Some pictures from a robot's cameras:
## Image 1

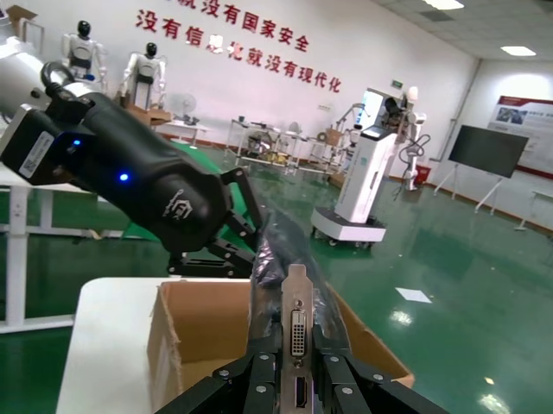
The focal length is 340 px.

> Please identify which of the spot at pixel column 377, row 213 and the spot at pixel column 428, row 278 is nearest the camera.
The spot at pixel column 428, row 278
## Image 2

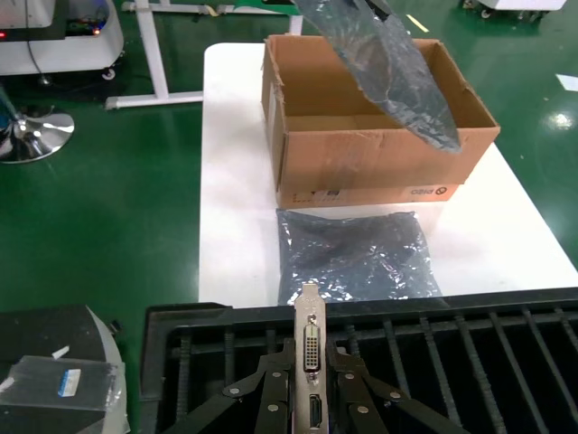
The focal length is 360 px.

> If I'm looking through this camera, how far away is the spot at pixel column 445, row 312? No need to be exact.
0.4 m
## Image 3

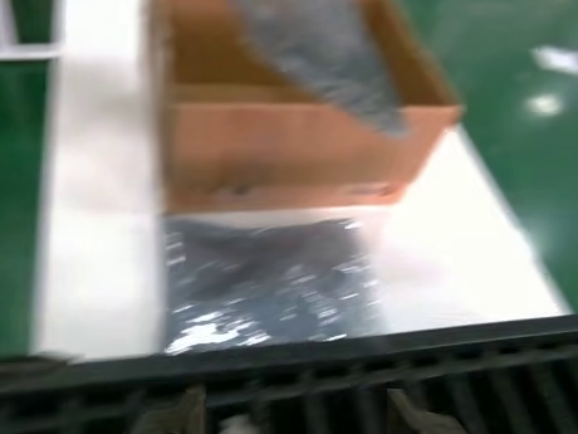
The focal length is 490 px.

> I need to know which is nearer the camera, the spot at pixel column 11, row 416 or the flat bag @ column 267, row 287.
The spot at pixel column 11, row 416
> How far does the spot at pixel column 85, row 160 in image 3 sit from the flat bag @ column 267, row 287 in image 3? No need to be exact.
0.3 m
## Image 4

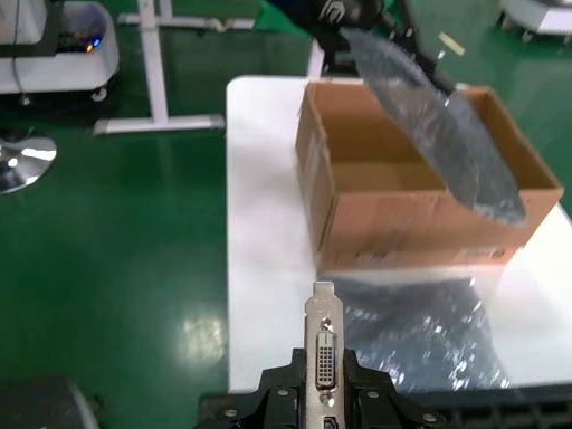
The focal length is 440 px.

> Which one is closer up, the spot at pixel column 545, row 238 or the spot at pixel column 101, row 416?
The spot at pixel column 545, row 238
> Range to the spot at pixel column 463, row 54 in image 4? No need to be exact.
2.7 m
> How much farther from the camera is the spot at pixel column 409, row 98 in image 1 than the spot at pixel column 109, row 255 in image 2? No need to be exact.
1.9 m
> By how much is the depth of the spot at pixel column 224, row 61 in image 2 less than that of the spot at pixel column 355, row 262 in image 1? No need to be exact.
2.3 m
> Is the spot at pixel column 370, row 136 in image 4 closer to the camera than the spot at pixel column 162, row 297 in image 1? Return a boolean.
False
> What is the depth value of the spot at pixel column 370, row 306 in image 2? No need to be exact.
0.4 m
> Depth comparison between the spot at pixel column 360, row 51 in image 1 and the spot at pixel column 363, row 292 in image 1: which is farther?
The spot at pixel column 360, row 51 in image 1
